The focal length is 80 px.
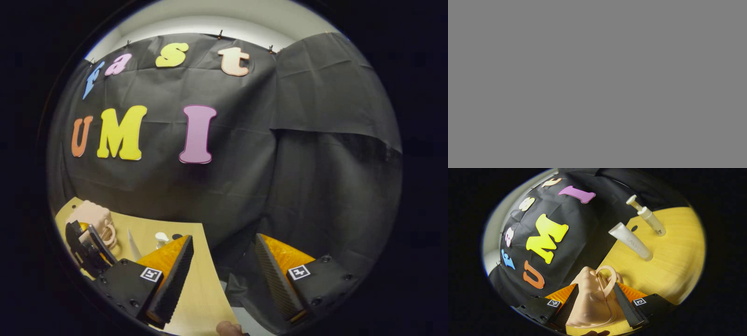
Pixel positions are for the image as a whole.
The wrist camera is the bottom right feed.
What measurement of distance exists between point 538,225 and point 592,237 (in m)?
0.428

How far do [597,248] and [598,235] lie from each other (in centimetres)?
10.0

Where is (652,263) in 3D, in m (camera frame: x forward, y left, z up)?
(0.194, -0.180, -0.040)

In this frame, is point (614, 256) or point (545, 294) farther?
point (545, 294)

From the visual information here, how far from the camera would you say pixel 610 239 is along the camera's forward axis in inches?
19.03

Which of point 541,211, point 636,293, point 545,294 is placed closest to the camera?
point 636,293

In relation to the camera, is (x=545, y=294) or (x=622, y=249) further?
(x=545, y=294)

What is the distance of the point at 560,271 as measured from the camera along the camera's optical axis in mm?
480

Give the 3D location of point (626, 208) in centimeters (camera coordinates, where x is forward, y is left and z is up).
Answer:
(43.5, -22.1, 38.7)

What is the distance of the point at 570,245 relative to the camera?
449 mm

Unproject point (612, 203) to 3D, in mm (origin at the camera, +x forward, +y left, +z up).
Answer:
(417, -114, 408)

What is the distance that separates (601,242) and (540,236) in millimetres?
456

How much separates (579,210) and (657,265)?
52.8 cm

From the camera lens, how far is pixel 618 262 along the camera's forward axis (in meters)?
0.364

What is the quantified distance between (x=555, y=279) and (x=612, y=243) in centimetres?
53.8

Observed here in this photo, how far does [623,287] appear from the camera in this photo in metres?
0.115

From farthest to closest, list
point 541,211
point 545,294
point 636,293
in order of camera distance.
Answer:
point 545,294, point 541,211, point 636,293

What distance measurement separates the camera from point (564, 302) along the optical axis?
68 millimetres

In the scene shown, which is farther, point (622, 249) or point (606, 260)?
point (606, 260)

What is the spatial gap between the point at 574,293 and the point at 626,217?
1.910 feet

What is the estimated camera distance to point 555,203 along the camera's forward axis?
1.192 ft

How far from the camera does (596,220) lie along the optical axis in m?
0.437

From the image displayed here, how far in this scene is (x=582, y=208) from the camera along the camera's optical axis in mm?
402
